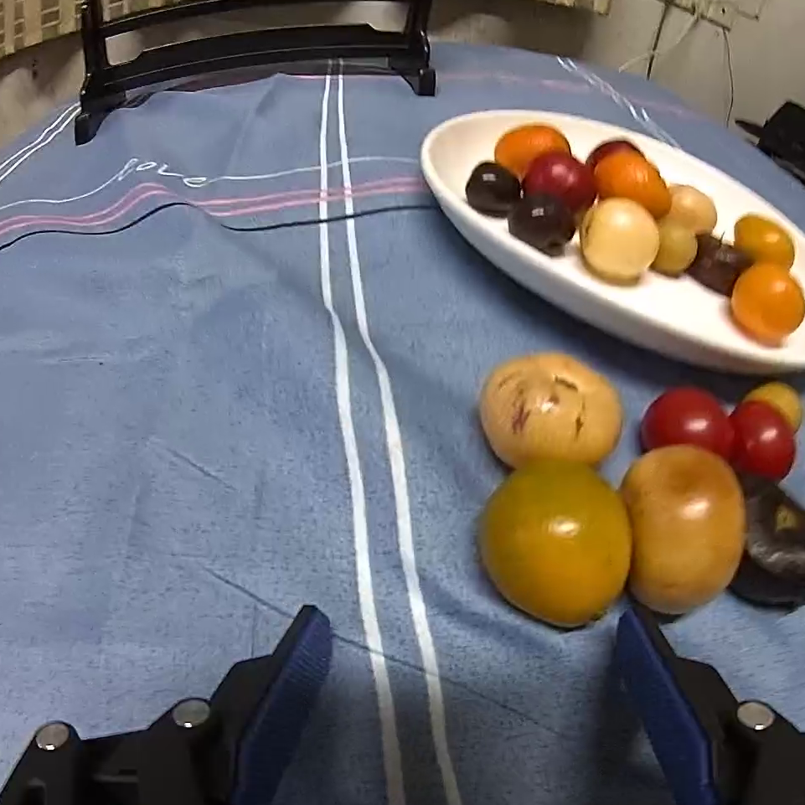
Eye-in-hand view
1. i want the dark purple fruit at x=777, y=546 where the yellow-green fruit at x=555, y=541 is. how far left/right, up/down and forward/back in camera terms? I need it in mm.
74 mm left / 6 mm up / 21 mm back
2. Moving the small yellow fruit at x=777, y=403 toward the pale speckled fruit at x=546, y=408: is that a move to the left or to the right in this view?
left
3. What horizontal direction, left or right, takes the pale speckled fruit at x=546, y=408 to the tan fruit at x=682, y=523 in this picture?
right
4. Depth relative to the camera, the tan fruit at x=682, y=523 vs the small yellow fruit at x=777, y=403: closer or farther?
closer
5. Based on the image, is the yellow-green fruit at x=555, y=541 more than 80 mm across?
no
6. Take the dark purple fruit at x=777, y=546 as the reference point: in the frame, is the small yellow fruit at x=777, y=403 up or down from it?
up
